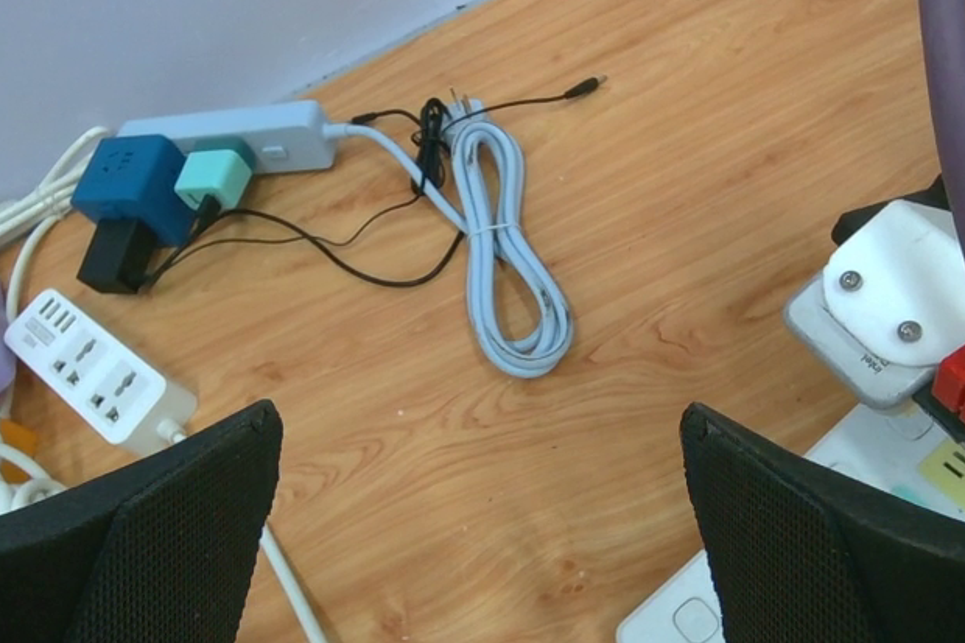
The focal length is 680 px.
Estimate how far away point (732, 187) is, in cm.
39.9
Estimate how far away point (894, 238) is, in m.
0.175
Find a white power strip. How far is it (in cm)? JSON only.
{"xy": [131, 404], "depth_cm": 40.7}
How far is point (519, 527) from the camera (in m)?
0.340
